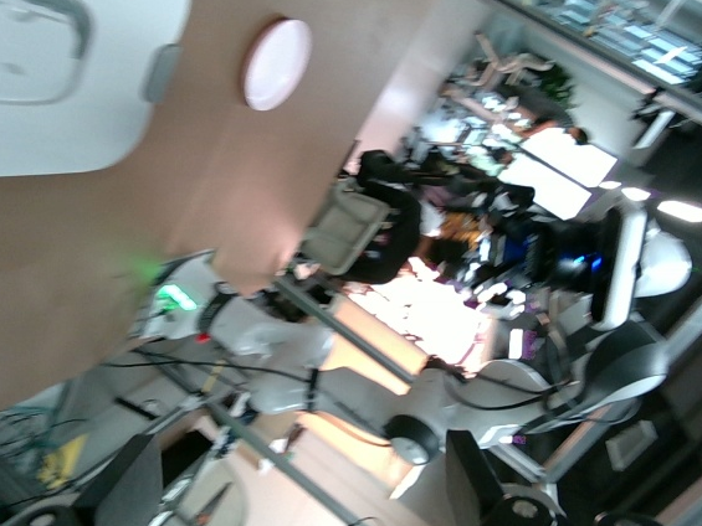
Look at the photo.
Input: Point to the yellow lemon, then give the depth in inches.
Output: not in view
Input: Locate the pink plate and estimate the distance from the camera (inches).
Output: (277, 65), 35.4 inches
